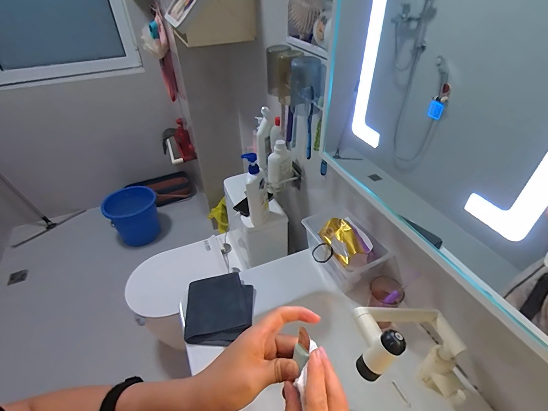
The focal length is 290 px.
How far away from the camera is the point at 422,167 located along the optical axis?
2483 mm

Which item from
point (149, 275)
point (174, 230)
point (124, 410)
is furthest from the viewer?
point (174, 230)

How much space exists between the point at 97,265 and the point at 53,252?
264 mm

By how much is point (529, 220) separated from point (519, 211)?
0.011 meters

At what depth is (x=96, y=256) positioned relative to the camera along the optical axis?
188.8 cm

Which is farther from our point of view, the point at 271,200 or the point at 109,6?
the point at 109,6

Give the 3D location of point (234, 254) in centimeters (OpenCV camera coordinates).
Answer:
(-18.8, 23.4, 140.6)

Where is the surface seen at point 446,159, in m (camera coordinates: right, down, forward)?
(1.387, -0.367, 2.360)

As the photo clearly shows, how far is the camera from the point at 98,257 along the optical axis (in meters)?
1.889

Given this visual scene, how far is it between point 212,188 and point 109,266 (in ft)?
2.810

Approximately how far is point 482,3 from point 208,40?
73.87 inches

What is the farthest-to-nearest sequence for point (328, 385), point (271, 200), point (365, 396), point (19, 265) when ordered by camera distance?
point (19, 265) > point (271, 200) > point (365, 396) > point (328, 385)

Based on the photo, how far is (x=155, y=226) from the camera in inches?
80.78

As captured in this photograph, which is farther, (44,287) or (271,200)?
(44,287)

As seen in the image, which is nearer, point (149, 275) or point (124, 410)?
point (124, 410)

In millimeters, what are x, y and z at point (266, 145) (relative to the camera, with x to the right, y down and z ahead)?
(-30, -230, 1135)

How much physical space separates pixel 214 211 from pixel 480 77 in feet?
6.677

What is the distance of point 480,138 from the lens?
86.22 inches

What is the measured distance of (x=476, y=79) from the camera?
2.049m

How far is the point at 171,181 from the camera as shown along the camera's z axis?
7.499 feet

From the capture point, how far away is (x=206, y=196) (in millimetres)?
2281

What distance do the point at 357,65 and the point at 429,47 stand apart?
497mm

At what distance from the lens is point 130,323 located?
6.145 feet
